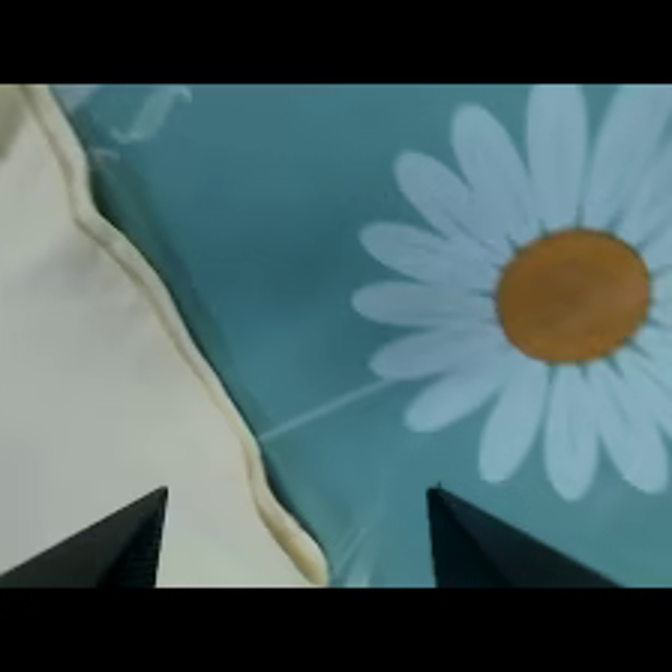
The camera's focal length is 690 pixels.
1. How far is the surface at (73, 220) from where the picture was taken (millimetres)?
~260 mm
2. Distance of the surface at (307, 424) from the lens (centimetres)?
~24.7 cm
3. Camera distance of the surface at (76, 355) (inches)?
~11.2 in
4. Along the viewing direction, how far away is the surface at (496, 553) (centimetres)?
~14.9 cm
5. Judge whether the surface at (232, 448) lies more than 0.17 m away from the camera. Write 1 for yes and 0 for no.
1
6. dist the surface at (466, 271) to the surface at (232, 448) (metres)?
~0.114 m
